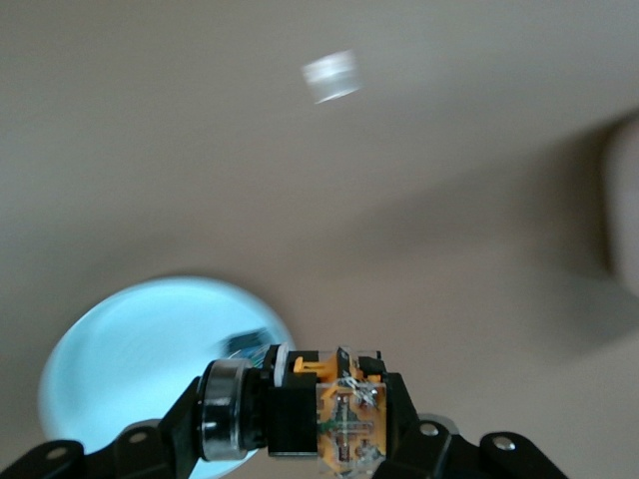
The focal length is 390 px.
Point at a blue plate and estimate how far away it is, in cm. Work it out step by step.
Position in the image: (120, 339)
Opposite edges: (39, 410), (249, 294)
Apparent size = √((249 − 39)² + (410 − 294)²) = 240 px
Physical size ≈ 19.0 cm
Distance = focal length × physical size / apparent size = 390 × 19.0 / 240 = 30.9 cm
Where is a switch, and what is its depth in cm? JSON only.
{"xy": [334, 414], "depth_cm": 13.2}
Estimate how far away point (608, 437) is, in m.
0.48
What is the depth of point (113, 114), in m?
0.27
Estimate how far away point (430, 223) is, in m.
0.35
